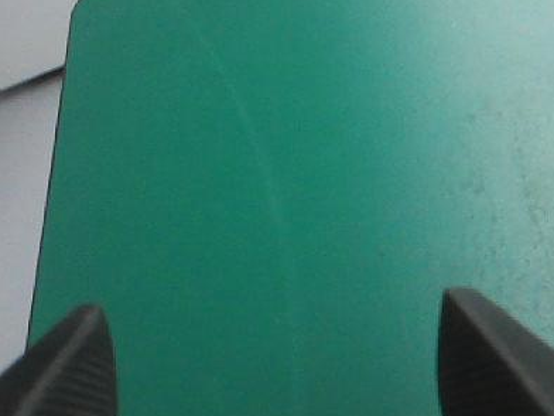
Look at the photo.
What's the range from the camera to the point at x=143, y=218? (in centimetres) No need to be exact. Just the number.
51
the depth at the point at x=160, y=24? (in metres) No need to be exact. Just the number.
0.59
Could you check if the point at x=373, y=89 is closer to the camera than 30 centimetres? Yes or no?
no
